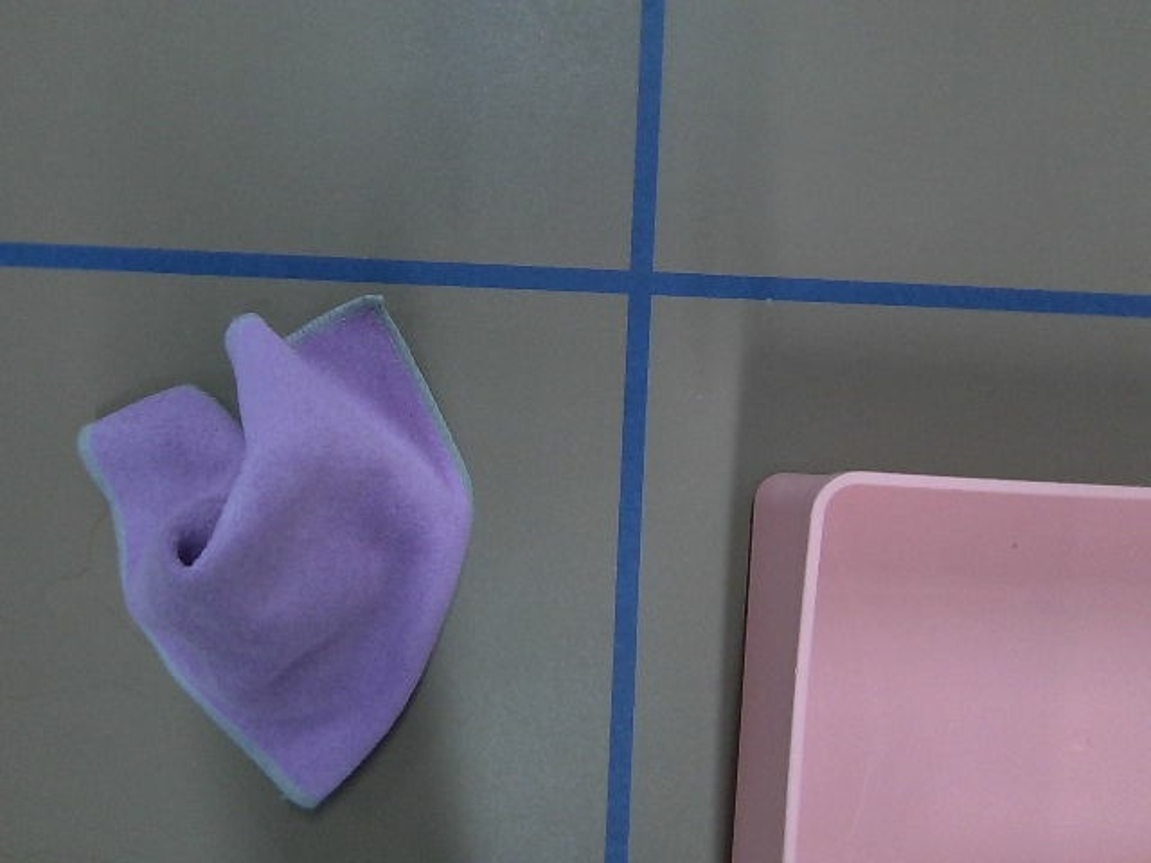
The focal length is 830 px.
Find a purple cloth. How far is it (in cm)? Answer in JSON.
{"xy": [295, 560], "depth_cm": 29.9}
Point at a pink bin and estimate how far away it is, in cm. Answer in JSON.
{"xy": [972, 664], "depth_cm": 37.2}
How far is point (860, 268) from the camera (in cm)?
36.7
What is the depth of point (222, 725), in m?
0.36
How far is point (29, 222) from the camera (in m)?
0.35
